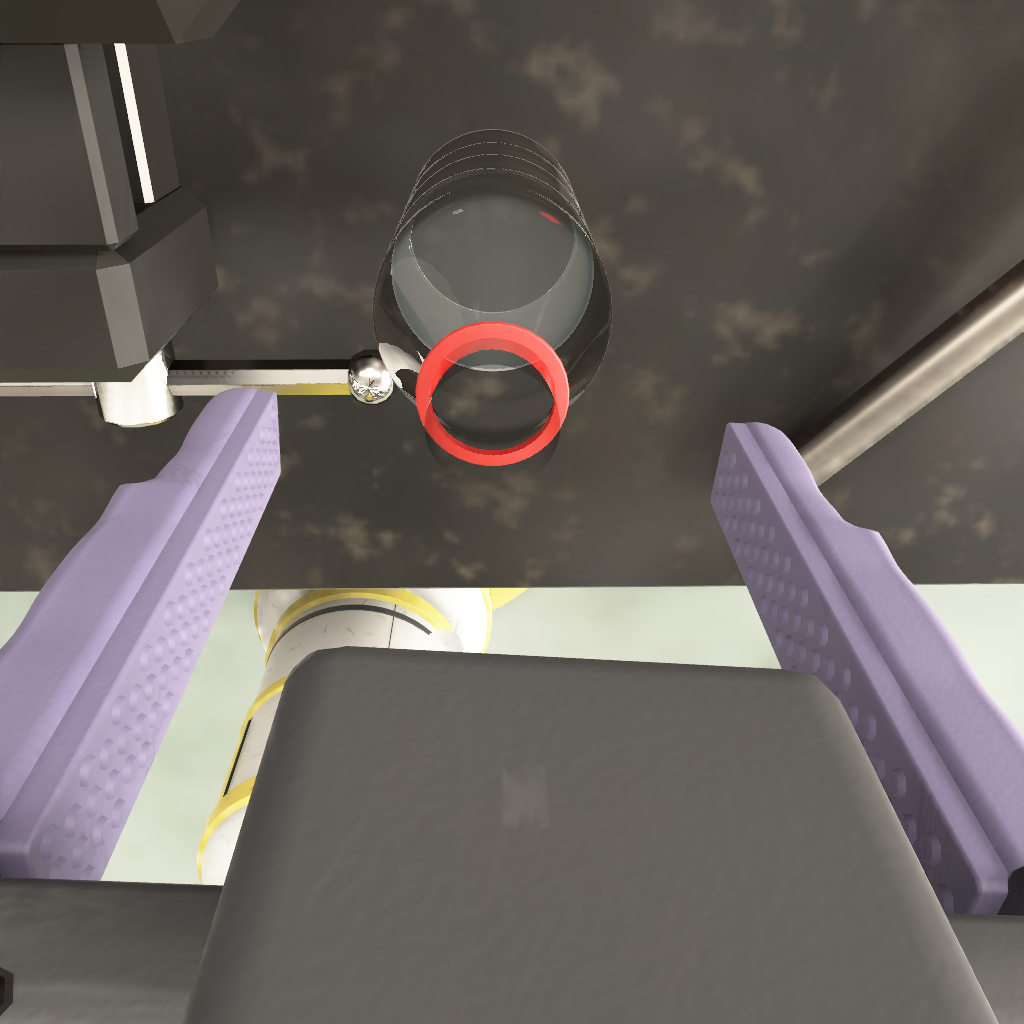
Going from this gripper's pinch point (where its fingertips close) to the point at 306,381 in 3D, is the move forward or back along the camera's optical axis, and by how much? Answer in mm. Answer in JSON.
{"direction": "forward", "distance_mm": 116}

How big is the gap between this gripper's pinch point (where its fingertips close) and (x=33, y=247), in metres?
0.13

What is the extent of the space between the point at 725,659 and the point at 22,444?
100.0 centimetres

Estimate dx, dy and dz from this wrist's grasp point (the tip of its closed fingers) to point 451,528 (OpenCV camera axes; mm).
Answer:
(-26, 20, 254)

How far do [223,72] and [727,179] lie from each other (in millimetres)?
190

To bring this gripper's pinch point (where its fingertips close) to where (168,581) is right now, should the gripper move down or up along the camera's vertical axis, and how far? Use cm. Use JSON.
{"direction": "down", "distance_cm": 2.0}

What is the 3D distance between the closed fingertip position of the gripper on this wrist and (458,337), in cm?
3.2

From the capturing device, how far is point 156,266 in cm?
24.0

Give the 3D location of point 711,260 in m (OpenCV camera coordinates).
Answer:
(0.080, -0.100, 0.363)

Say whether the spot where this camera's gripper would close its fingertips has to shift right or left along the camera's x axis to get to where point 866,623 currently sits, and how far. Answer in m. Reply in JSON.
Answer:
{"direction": "right", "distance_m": 0.046}

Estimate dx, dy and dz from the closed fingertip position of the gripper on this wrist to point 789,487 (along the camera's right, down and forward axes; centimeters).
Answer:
(4.6, 0.8, -2.4)

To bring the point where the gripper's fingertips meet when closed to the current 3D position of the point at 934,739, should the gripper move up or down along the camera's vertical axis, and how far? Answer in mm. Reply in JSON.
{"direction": "down", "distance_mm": 36}

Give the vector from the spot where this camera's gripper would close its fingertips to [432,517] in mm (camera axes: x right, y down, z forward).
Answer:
(-35, 15, 251)

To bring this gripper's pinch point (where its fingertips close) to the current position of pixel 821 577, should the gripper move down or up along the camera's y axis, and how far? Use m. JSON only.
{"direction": "down", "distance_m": 0.021}

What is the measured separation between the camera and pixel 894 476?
41.3 cm

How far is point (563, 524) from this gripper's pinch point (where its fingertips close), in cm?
25.6

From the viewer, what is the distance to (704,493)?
0.41m

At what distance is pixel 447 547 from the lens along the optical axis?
0.43 meters

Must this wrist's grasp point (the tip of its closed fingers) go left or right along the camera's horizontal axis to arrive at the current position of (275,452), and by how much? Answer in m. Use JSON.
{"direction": "left", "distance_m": 0.040}

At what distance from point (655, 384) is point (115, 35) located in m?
0.26
